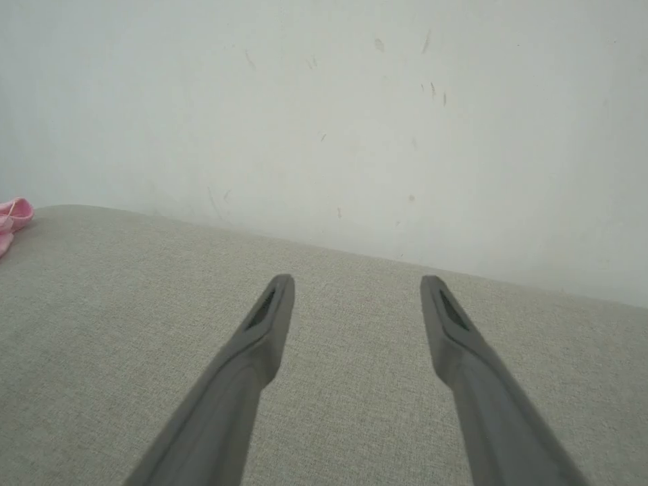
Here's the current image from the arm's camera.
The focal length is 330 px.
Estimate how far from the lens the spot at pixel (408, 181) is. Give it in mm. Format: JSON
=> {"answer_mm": 519}
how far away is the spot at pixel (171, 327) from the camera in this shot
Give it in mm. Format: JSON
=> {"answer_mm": 312}
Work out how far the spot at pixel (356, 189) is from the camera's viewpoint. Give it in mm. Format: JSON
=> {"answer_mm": 560}
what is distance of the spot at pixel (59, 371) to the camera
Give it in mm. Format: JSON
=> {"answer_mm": 271}
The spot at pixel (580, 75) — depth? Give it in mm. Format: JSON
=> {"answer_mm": 372}
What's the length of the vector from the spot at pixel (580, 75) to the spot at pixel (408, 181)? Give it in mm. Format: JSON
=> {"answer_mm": 257}
